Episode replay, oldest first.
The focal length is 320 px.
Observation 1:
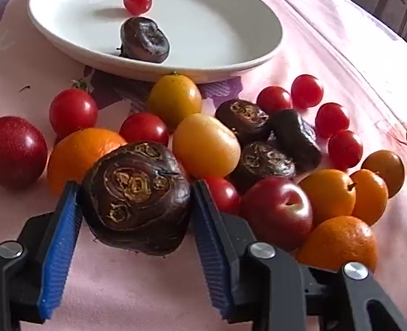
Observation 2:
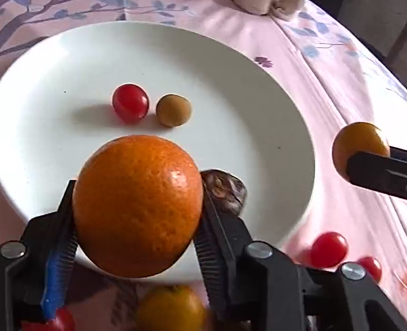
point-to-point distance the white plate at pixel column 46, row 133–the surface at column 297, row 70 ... 0.33 m.
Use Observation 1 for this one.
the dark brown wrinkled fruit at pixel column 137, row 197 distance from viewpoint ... 0.10 m.
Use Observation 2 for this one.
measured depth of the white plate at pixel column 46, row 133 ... 0.22 m.
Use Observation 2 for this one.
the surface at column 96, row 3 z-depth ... 0.38 m.
